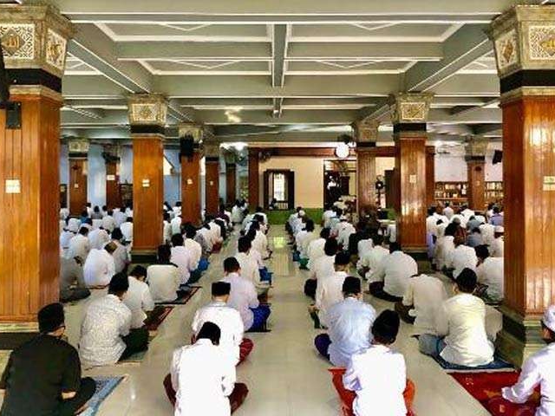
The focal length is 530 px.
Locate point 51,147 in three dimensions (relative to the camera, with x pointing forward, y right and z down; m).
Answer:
(4.99, -2.11, -0.56)

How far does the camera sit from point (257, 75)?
915 cm

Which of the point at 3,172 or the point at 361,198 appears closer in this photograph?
the point at 3,172

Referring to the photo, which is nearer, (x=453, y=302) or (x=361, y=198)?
(x=453, y=302)

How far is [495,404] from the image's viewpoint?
386 cm

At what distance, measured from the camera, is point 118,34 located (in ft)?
21.9

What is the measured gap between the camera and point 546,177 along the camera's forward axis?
4808 millimetres

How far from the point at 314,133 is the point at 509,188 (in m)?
12.9

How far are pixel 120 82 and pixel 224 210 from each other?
39.0 feet

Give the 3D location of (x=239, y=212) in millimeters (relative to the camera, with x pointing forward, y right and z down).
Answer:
(20399, -1447, 183)

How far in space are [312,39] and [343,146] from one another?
7.90 m

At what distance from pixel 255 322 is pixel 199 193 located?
854cm

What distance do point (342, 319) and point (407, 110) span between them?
565 centimetres

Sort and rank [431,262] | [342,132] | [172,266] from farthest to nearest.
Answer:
[342,132] → [431,262] → [172,266]

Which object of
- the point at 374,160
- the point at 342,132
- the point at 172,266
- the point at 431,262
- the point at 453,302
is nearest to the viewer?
the point at 453,302

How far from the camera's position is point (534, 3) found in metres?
4.67

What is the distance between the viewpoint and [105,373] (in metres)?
4.67

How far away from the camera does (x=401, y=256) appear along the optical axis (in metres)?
7.18

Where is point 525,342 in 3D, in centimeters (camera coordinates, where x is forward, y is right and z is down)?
(470, 222, 120)

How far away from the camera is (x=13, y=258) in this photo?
4.73 m

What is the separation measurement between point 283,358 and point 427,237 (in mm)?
6206

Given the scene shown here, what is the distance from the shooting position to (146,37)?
6846 mm

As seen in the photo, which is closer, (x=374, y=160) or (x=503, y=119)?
(x=503, y=119)
